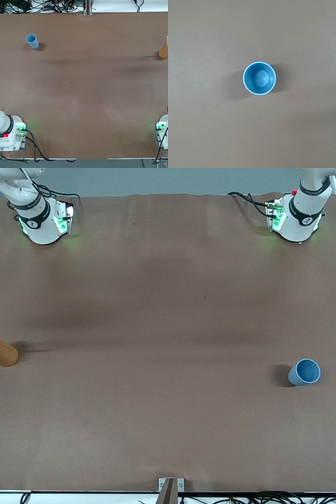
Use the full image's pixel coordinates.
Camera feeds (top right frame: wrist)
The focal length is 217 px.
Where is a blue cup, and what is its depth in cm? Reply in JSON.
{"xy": [260, 78], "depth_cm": 58.7}
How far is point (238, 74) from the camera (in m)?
0.610
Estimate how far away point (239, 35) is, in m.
0.598
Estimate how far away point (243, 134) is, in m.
0.628
